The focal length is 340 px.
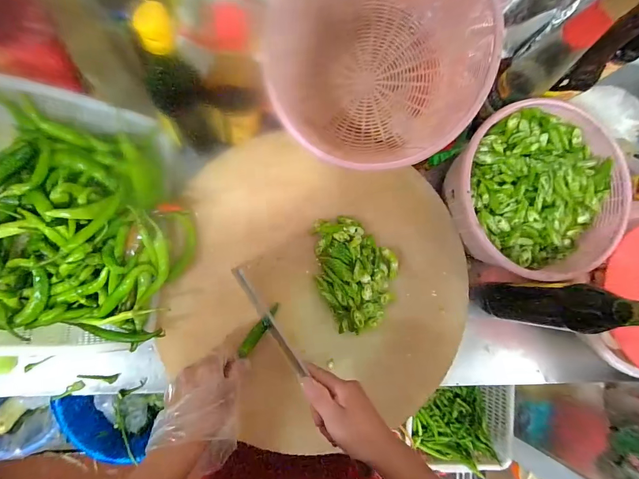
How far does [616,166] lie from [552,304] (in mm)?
223

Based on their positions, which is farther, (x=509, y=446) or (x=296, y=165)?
(x=509, y=446)

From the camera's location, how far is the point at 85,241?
0.384 m

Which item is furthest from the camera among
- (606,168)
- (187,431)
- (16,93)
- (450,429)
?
(450,429)

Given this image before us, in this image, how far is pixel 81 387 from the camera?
0.447 m

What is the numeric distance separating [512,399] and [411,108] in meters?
0.985

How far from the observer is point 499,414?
1.095 meters

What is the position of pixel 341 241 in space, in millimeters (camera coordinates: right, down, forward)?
(29, 6, 492)

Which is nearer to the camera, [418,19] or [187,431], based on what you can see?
[187,431]

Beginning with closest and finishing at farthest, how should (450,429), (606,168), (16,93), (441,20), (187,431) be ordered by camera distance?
(187,431), (16,93), (441,20), (606,168), (450,429)

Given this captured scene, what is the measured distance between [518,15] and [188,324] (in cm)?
63.1

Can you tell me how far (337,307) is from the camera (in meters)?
0.481

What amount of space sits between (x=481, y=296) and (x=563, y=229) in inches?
6.32

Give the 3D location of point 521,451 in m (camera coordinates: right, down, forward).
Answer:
(0.619, 0.663, 1.057)

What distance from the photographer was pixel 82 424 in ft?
2.686

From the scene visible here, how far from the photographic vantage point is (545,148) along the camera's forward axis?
1.699ft

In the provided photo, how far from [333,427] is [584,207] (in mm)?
471

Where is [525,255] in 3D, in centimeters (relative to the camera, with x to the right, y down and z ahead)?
(29.3, 2.5, 51.0)

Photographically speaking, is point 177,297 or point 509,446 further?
point 509,446

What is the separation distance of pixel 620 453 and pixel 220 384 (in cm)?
71.2

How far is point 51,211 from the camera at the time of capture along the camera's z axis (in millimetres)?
369

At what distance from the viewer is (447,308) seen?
20.75 inches

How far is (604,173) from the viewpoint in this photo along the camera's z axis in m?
0.527
